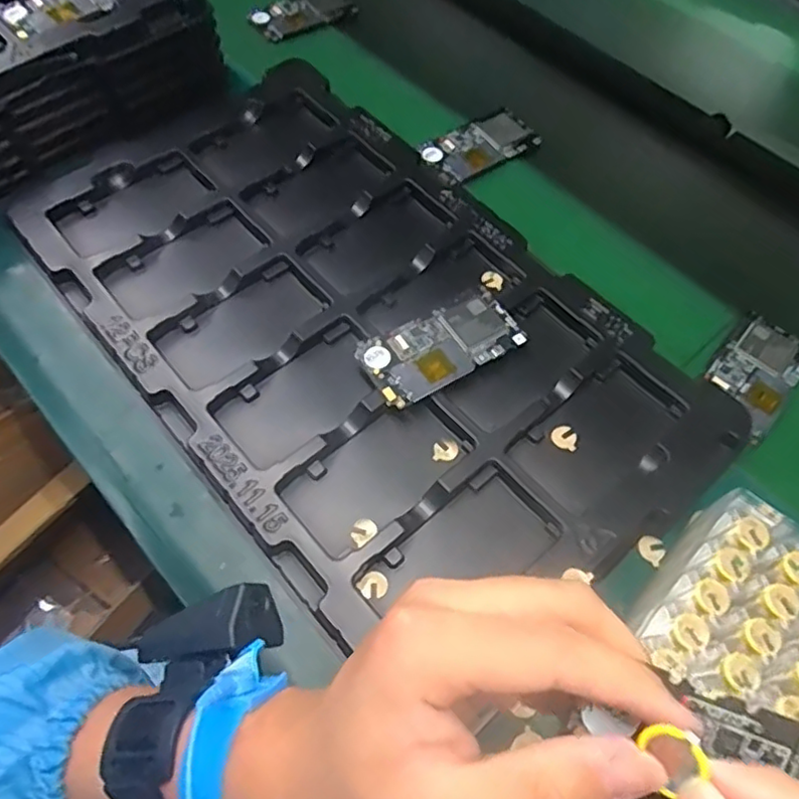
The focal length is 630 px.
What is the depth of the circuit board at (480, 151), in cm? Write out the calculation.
Endpoints: (429, 165), (524, 122)
Physical span: about 10.7 cm
Span in the image = sqrt((524 - 429)^2 + (165 - 122)^2) = 104 px
Depth = focal length * physical span / span in the image = 630 * 10.7 / 104 = 64.8 cm
